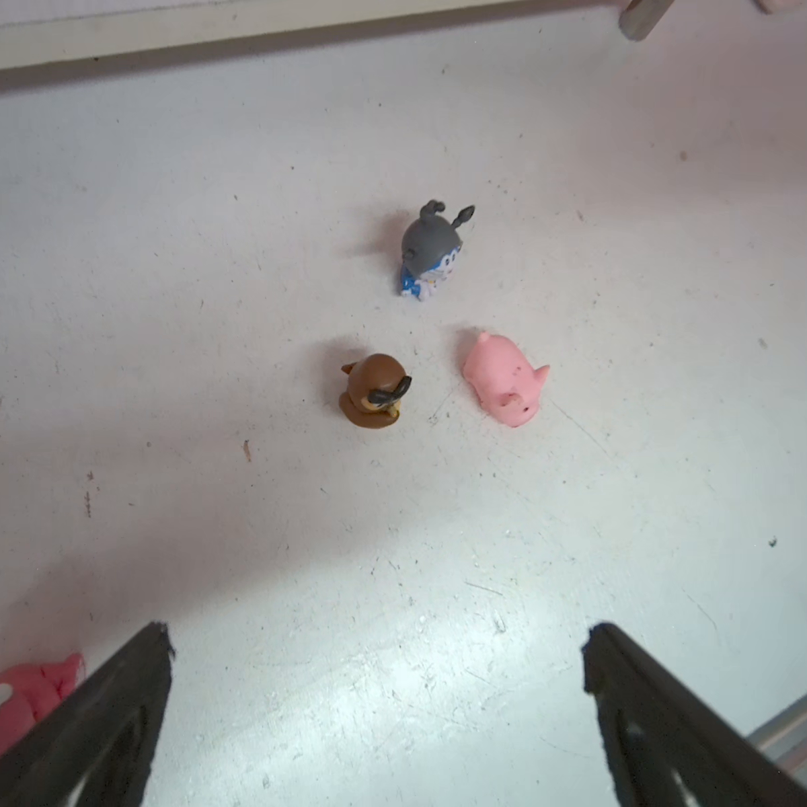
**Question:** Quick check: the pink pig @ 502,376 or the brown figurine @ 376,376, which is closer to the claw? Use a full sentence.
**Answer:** Between the pink pig @ 502,376 and the brown figurine @ 376,376, the end effector is closest to the brown figurine.

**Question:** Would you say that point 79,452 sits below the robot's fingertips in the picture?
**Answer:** No.

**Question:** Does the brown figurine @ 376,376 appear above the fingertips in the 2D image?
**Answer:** Yes.

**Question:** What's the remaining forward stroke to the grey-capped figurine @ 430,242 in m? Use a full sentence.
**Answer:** Moving straight along its axis, the tool tip reaches the level of the grey-capped figurine @ 430,242 after 0.161 m.

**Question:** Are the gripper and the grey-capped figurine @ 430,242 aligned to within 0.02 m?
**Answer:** no

